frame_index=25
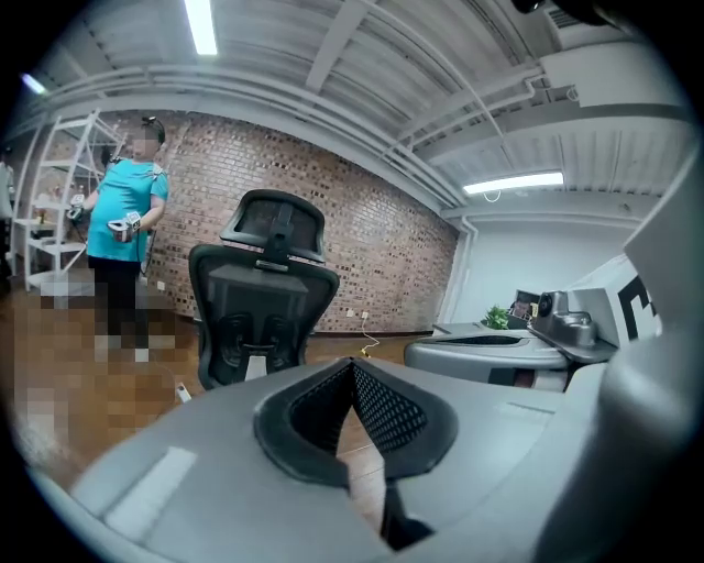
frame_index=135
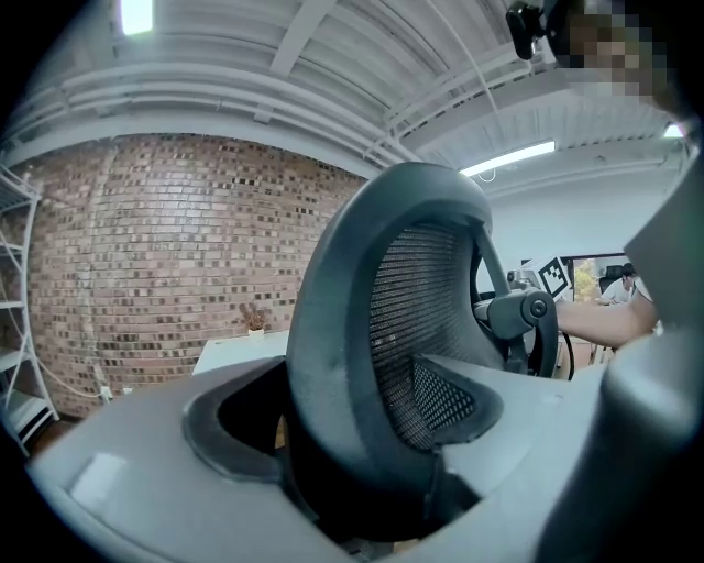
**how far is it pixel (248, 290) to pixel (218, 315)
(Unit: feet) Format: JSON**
{"answer_ft": 0.9}

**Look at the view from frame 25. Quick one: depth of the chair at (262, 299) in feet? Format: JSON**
{"answer_ft": 1.7}

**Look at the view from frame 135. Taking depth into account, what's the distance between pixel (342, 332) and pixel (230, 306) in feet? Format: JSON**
{"answer_ft": 4.2}

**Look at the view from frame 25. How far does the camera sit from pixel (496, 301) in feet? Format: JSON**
{"answer_ft": 7.5}

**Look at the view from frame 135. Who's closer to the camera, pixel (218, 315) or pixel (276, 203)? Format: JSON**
{"answer": "pixel (218, 315)"}

